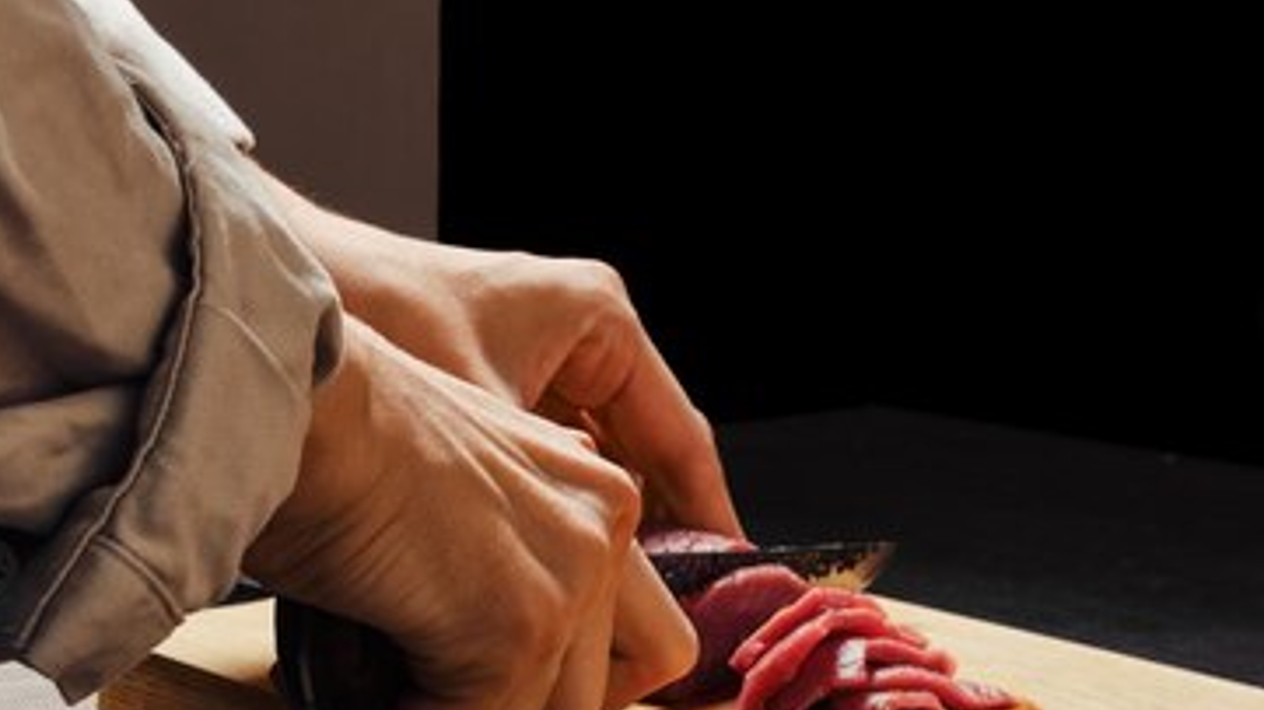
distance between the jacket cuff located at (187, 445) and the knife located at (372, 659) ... 0.18 m.
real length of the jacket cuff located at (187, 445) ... 0.15 m.
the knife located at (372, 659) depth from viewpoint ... 1.43 m.
